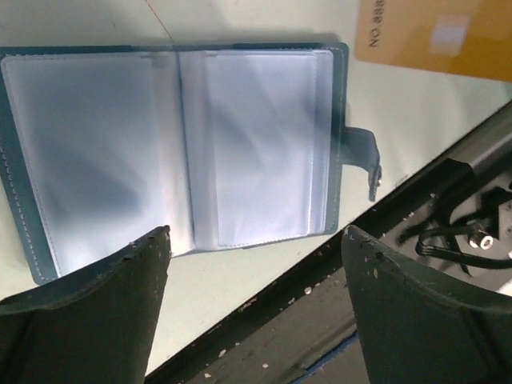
If a tape measure were stretched from the wallet to the orange credit card located at 490,39, which way would it unroll in the image, right or left?
right

If a vertical crop line were drawn between the orange credit card located at 490,39 and the wallet, which side, right or left, should you keep to retain the wallet?
left

Which of the orange credit card located at 490,39 or the wallet could a straight wire from the camera reach only using the longer length?
the wallet

A robot ignoring depth compares the image sizes of the orange credit card located at 490,39 and the wallet. Would it overestimate or underestimate the true size of the wallet relative to the orange credit card located at 490,39?
underestimate

